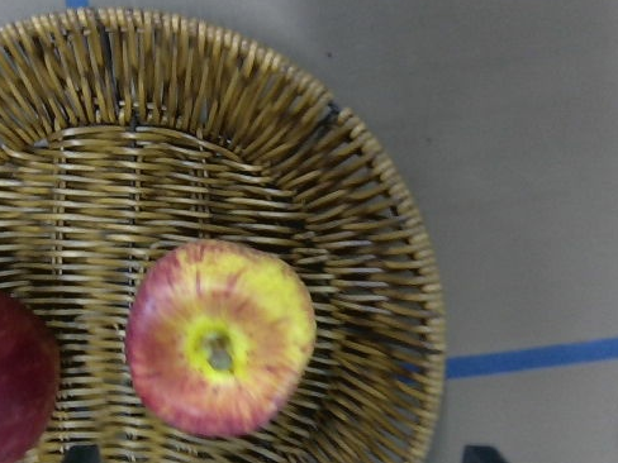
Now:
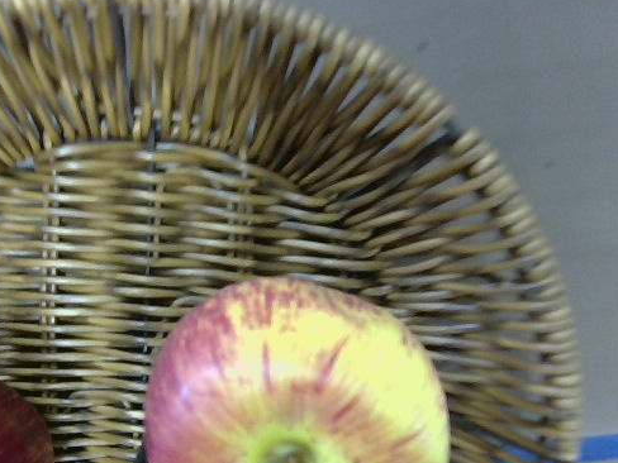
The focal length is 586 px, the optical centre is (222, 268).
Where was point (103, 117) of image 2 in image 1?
[97, 107]
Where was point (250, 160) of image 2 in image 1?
[204, 137]
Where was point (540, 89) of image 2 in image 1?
[419, 84]
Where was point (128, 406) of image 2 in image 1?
[117, 327]
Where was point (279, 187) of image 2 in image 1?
[227, 158]
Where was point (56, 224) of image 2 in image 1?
[63, 187]
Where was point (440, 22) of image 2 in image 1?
[342, 36]
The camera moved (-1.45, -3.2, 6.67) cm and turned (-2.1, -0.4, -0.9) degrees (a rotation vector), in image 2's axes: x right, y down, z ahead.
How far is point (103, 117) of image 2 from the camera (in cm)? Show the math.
Match in image 1: (97, 107)
Lens distortion: small
Without the rotation = (97, 107) rotated by (2.1, 0.4, 0.9) degrees = (103, 82)
Disparity in y = 82 - 117 = -35 px
Pixels from centre = 82 - 268 = -186 px
Depth = (focal length * move down - pixels from centre * move ahead) / disparity = (586 * (-3.2) - (-186) * 6.67) / (-35) = (-1875.2 - (-1240.62)) / (-35) = -634.58 / (-35) = 18.1 cm
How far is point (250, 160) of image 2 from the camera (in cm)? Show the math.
Match in image 1: (204, 137)
Lens distortion: small
Without the rotation = (204, 137) rotated by (2.1, 0.4, 0.9) degrees = (210, 114)
Disparity in y = 114 - 160 = -46 px
Pixels from centre = 114 - 268 = -154 px
Depth = (focal length * move down - pixels from centre * move ahead) / disparity = (586 * (-3.2) - (-154) * 6.67) / (-46) = (-1875.2 - (-1027.18)) / (-46) = -848.02 / (-46) = 18.4 cm
